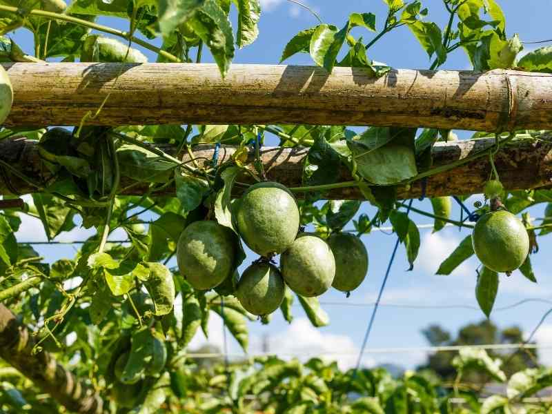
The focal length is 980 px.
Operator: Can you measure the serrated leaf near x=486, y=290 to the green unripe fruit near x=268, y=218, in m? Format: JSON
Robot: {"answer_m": 0.360}
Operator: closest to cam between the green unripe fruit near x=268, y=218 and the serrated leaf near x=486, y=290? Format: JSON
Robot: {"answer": "green unripe fruit"}
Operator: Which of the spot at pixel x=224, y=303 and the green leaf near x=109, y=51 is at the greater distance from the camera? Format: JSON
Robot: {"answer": "spot at pixel x=224, y=303"}
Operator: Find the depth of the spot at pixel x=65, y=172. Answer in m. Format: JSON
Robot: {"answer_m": 0.989}
